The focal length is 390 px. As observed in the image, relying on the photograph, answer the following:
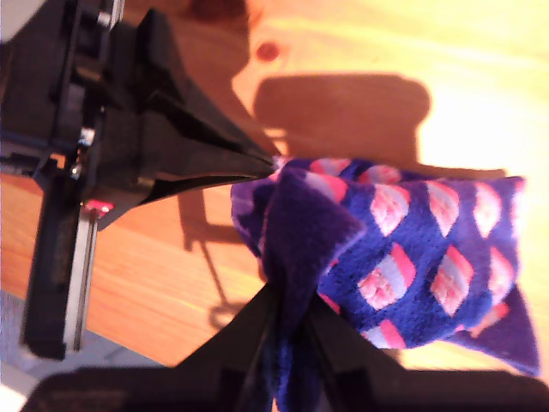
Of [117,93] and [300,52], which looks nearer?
[117,93]

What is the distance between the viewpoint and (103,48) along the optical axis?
14.1 cm

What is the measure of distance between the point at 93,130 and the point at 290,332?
0.287 ft

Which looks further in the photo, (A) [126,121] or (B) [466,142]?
(B) [466,142]

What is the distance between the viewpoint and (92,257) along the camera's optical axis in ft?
0.44

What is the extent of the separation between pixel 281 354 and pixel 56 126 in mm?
92

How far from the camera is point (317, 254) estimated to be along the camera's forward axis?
94mm

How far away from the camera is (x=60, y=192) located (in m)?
0.13

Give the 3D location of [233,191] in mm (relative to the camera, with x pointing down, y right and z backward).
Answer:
(-8, -28, -233)

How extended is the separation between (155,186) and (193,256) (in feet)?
0.30

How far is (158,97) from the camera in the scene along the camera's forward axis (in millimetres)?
152

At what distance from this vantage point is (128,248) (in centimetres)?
27.3

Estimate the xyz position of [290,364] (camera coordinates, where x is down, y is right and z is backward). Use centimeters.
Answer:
(4.3, 0.3, -10.5)

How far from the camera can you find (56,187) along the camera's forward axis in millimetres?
132

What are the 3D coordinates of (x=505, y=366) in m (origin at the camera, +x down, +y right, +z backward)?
(0.087, 0.122, -0.211)

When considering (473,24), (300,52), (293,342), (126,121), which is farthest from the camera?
(300,52)

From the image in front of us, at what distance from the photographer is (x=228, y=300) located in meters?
0.26

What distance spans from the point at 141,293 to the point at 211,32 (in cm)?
17.9

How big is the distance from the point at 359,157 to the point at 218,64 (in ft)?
0.33

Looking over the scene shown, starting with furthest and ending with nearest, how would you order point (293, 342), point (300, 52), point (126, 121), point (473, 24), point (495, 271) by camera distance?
1. point (300, 52)
2. point (473, 24)
3. point (495, 271)
4. point (126, 121)
5. point (293, 342)

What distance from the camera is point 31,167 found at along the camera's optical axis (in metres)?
0.13

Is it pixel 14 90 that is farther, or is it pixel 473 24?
pixel 473 24
